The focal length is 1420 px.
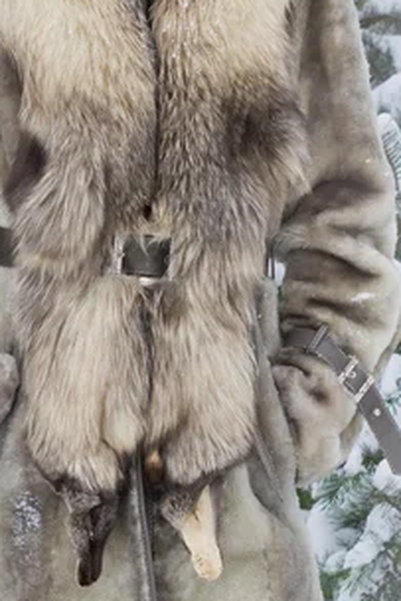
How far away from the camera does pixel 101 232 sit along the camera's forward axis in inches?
73.5

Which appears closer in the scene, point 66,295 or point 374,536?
point 66,295

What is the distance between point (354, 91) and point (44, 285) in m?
0.56

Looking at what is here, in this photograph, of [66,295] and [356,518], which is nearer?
[66,295]

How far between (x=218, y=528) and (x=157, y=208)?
43cm

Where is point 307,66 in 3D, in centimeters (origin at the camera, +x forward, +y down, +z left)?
(212, -35, -16)

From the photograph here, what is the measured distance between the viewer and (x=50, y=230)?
1.86 m

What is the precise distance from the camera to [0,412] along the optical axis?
1.91 meters

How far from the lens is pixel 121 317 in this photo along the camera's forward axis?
6.06 ft

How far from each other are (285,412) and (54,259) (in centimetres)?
40

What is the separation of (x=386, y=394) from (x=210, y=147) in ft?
4.95

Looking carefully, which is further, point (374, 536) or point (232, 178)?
point (374, 536)

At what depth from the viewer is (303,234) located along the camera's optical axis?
211cm

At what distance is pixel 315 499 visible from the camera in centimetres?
331

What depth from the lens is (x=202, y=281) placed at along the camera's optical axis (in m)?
1.87

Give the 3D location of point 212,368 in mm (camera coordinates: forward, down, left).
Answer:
(1868, 88, -15)

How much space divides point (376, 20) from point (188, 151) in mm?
1740

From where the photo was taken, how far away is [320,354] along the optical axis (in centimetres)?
203

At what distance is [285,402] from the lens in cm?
201

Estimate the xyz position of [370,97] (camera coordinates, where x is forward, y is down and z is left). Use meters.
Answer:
(2.12, -0.30, -0.25)

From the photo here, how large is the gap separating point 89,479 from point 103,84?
0.52 m
